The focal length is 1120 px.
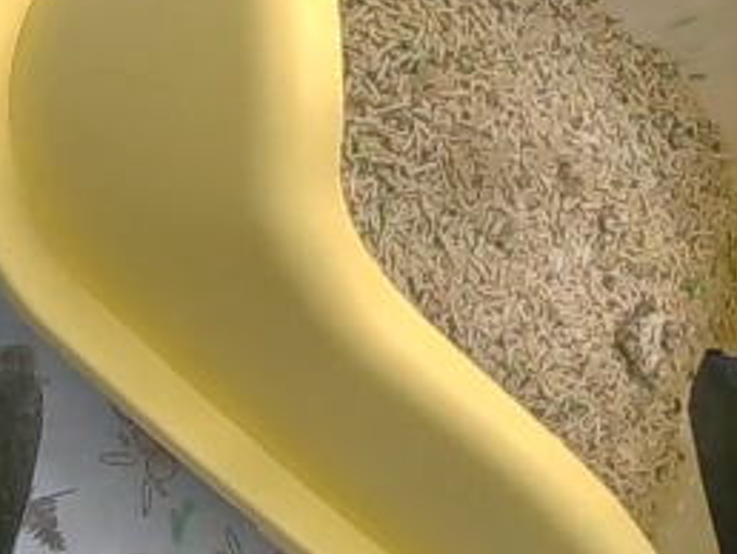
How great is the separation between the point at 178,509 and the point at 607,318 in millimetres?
187

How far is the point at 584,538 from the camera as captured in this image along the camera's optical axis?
0.239 metres

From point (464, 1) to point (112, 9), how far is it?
200mm

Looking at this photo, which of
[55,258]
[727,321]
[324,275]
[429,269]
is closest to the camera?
[324,275]

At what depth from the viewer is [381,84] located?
1.217 ft

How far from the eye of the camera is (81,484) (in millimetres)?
319

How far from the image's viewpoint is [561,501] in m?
0.233

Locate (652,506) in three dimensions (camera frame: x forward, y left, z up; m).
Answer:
(0.442, -0.112, -0.090)

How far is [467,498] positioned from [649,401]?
8.67 inches

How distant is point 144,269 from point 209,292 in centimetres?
1.8

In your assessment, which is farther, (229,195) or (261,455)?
(261,455)

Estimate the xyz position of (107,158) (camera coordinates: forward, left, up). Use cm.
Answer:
(22.7, 5.3, 2.4)

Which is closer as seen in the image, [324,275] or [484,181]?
[324,275]

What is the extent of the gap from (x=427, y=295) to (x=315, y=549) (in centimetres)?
12.8

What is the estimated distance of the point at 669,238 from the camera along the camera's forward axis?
46.4 cm

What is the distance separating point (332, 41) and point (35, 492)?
177 mm

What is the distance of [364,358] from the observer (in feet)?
0.711

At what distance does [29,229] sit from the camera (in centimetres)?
23.5

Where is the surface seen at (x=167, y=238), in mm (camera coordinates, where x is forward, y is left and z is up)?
(228, 41, 8)

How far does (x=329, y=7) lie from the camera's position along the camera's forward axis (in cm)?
19.3

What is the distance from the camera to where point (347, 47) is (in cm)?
36.4

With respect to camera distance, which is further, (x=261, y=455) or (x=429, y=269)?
(x=429, y=269)

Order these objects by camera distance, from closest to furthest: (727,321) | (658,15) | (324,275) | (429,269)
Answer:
(324,275)
(429,269)
(658,15)
(727,321)
